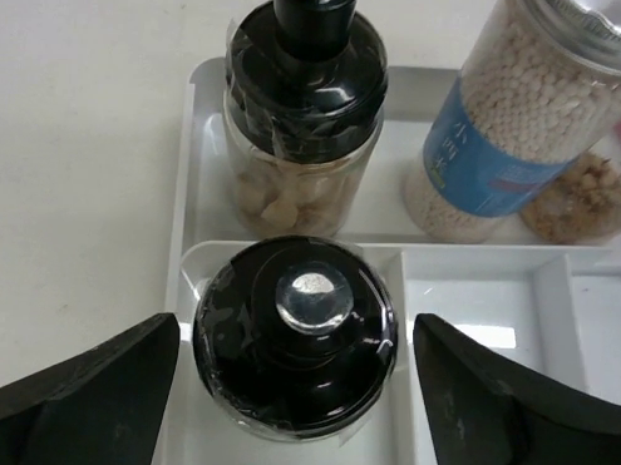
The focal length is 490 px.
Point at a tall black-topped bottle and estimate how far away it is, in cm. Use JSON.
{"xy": [306, 58], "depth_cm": 15.2}
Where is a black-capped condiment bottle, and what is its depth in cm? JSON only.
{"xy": [295, 323], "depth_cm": 9.9}
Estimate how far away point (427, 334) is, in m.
0.132
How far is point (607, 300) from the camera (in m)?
0.261
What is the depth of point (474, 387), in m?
0.093
